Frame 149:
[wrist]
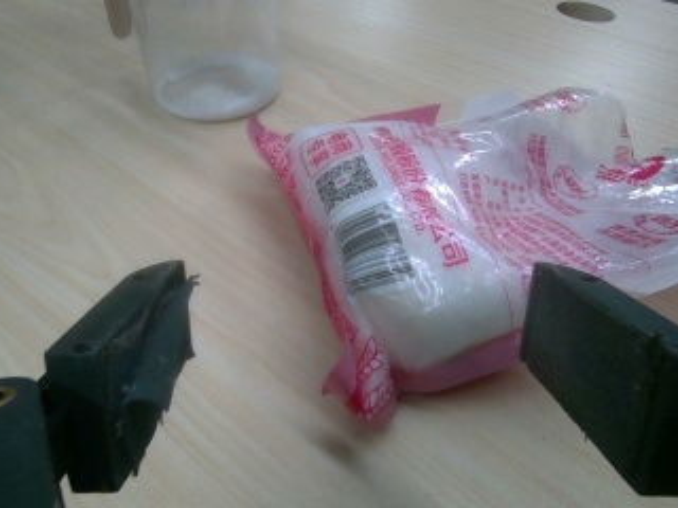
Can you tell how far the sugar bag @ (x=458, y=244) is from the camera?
144 millimetres
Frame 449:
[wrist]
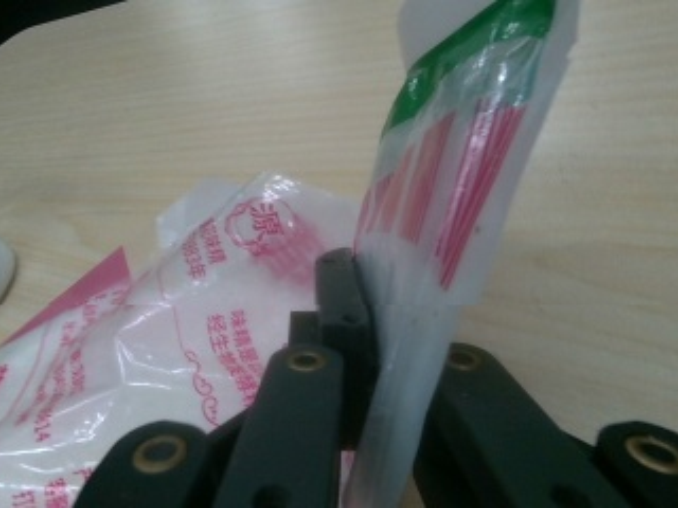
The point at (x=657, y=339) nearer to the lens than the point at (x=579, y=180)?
yes
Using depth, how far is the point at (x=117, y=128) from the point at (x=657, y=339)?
305 millimetres
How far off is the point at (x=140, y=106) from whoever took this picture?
306 millimetres
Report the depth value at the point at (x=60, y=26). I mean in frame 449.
524 millimetres
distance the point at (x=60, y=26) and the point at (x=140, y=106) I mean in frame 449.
338 millimetres
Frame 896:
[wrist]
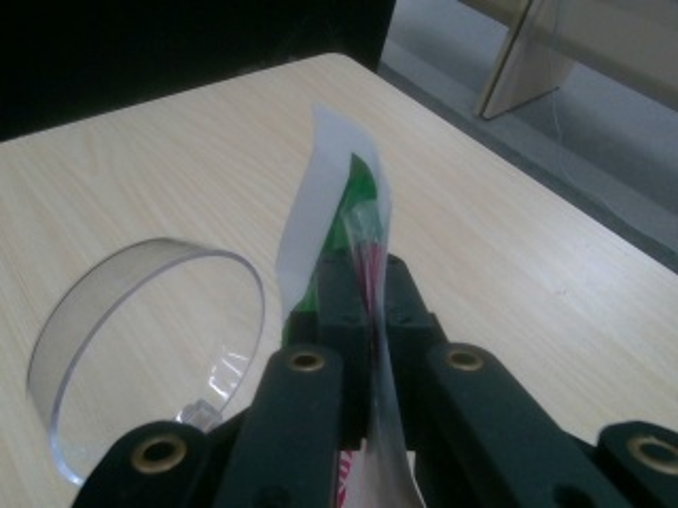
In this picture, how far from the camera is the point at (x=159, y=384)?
279 millimetres
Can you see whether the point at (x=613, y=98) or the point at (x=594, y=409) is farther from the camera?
the point at (x=613, y=98)
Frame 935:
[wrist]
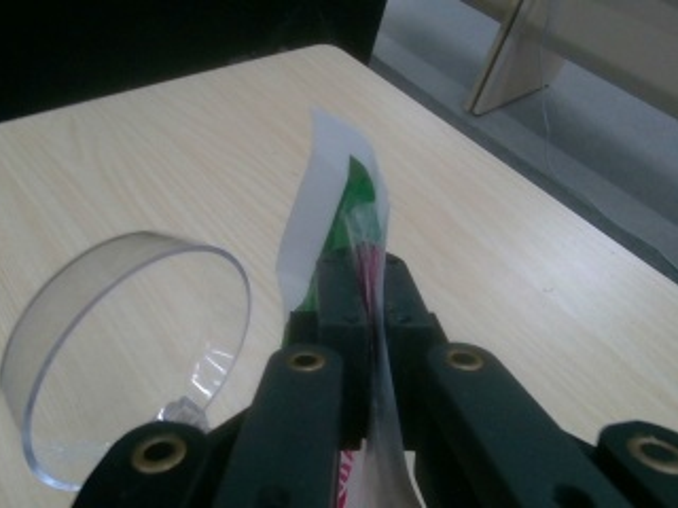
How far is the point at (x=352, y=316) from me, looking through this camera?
82 millimetres
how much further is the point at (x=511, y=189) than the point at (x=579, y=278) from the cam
62 millimetres
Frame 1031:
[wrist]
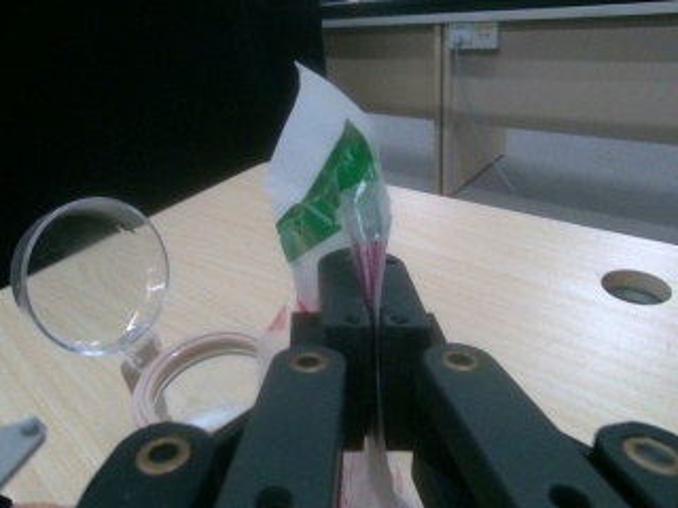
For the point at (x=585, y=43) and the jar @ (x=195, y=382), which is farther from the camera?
the point at (x=585, y=43)
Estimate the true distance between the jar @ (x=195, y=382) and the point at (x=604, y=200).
1888 millimetres
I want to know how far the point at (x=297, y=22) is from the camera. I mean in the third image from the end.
981 millimetres
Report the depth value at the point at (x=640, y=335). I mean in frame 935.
374 millimetres
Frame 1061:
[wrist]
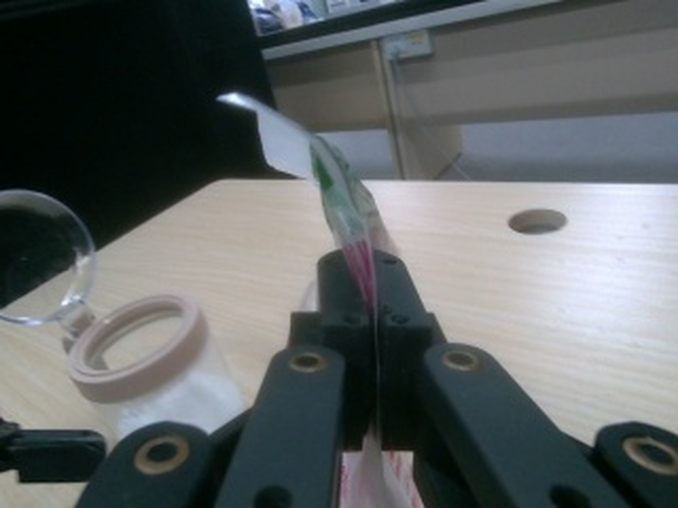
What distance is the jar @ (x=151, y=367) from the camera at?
232 millimetres
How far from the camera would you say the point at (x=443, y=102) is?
1716 millimetres
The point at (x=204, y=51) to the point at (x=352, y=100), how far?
812 millimetres
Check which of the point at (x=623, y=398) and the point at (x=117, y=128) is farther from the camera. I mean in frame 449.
the point at (x=117, y=128)
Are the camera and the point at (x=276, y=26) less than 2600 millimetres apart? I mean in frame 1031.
yes
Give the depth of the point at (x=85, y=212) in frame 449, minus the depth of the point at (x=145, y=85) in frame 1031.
-621 millimetres
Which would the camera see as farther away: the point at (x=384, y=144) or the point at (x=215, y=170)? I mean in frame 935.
the point at (x=384, y=144)
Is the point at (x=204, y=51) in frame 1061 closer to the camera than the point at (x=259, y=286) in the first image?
no
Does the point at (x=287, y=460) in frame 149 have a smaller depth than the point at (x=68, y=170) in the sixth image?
yes
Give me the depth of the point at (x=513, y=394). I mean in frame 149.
166 millimetres
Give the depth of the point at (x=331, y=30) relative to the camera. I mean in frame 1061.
1621 millimetres
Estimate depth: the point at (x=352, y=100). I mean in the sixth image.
1882 millimetres
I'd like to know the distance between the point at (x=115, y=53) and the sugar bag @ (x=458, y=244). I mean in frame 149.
299 millimetres
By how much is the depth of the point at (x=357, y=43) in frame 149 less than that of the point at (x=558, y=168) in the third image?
1288 millimetres
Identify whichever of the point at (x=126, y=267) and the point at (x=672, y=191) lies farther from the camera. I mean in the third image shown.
the point at (x=672, y=191)
